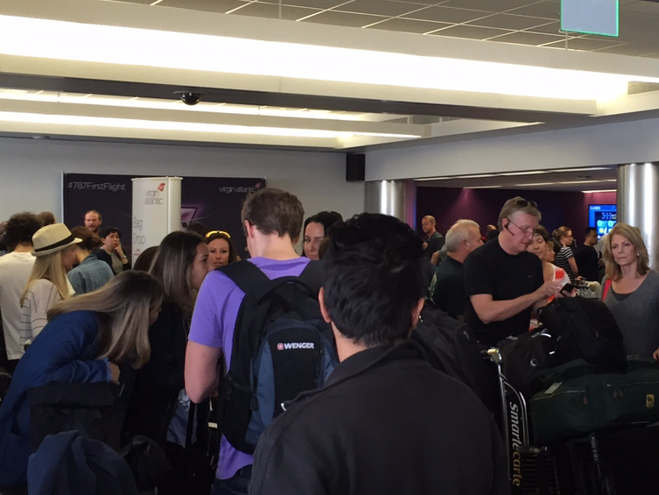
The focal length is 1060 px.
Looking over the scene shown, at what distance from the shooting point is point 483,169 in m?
14.8

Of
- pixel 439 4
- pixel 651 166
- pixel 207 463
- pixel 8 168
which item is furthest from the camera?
pixel 8 168

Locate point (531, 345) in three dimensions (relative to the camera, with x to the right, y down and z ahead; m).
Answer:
(0.97, 0.47, 5.06)

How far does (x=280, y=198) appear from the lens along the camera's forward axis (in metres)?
3.21

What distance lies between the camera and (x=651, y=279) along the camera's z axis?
5.80m

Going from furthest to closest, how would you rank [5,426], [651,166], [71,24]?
1. [651,166]
2. [71,24]
3. [5,426]

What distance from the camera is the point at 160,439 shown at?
13.7 ft

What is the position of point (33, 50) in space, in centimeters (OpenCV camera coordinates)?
(-190, -127, 705)

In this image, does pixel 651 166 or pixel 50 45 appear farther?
pixel 651 166

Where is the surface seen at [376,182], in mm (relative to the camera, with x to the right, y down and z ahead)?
(791, -1073, 17609)

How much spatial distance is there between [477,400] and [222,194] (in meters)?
15.3

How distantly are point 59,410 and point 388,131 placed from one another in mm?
11851

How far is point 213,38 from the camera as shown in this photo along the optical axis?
22.3 feet

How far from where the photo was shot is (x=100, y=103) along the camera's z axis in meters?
12.5

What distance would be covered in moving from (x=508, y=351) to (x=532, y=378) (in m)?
0.18

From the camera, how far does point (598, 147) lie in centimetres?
1293

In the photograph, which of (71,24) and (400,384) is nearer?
(400,384)

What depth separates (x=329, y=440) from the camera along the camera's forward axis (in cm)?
161

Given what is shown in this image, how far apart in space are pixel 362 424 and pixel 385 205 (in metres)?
15.9

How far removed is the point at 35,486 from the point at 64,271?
3448 millimetres

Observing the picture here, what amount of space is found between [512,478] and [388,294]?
375 cm

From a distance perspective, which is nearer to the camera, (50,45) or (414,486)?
(414,486)

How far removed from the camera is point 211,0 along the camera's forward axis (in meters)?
8.43
